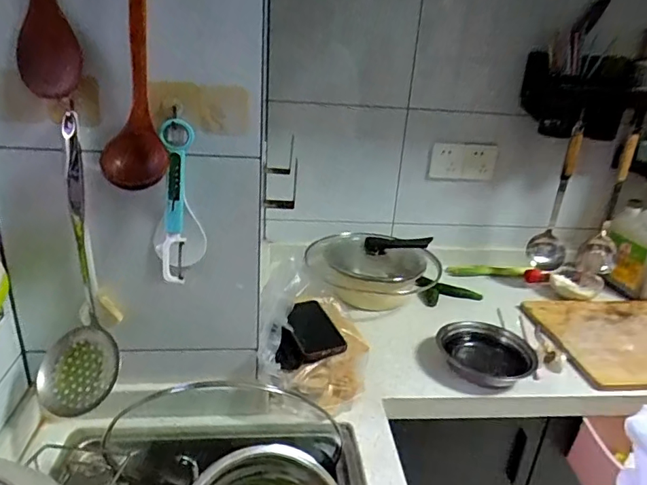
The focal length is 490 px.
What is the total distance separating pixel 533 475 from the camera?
3.271 ft

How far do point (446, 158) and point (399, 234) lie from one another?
233 millimetres

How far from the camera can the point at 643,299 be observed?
4.063 ft

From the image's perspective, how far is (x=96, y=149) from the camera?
59.9 cm

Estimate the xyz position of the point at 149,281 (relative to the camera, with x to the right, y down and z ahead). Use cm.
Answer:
(-26.7, 6.0, 75.1)

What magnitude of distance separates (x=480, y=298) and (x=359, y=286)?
14.14 inches

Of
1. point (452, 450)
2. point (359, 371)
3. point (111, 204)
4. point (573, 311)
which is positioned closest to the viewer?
point (111, 204)

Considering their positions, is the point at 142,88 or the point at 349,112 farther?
the point at 349,112

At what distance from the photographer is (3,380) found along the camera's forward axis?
26.44 inches

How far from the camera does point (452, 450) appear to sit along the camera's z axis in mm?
981

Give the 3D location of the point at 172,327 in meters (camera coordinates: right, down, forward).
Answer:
(-0.250, 0.140, 0.809)

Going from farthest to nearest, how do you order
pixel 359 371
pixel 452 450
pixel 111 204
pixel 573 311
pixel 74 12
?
pixel 573 311, pixel 452 450, pixel 359 371, pixel 111 204, pixel 74 12

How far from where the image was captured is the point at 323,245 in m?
1.18

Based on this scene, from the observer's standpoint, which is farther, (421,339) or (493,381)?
(421,339)

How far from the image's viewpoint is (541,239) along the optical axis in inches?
47.51

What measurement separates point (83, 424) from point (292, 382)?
1.036ft

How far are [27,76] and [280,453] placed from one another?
1.771 ft

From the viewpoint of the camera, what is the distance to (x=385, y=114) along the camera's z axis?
1.20m

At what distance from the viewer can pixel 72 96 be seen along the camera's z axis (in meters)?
0.58

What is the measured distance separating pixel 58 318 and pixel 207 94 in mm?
403

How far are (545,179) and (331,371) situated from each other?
2.619 feet

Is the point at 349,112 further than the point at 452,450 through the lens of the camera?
Yes

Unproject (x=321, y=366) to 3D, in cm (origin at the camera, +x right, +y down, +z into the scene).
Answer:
(-0.4, 20.1, 79.4)
